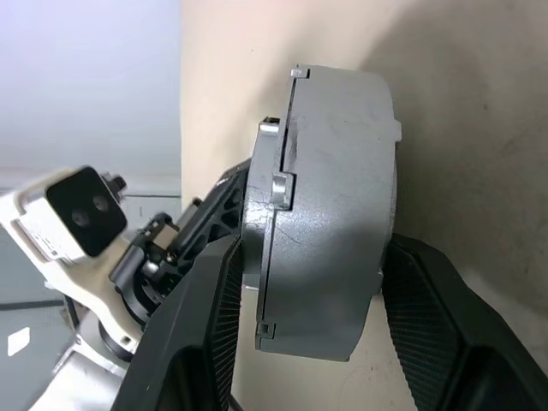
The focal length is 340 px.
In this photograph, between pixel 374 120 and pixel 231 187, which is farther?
pixel 231 187

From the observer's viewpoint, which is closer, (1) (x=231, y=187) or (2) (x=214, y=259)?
(2) (x=214, y=259)

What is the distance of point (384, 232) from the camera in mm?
78

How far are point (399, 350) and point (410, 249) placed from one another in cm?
2.5

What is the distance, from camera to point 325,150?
81mm

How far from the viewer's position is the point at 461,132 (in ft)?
0.317

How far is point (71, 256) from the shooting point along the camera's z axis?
15.7cm

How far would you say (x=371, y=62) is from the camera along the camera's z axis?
13.3 centimetres

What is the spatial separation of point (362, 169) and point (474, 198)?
39 mm

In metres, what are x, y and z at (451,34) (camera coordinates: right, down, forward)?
(0.055, -0.051, 0.100)

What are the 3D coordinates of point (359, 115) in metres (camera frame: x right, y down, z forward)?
(0.023, -0.023, 0.085)

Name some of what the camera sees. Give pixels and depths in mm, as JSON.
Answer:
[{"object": "motor housing", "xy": [342, 196], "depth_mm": 78}]

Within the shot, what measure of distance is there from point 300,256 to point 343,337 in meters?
0.026

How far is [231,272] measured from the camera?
0.079 metres

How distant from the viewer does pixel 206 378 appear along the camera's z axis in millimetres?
63

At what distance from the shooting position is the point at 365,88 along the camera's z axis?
0.302 ft

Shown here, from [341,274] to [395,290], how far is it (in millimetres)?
15

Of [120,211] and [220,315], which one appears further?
[120,211]
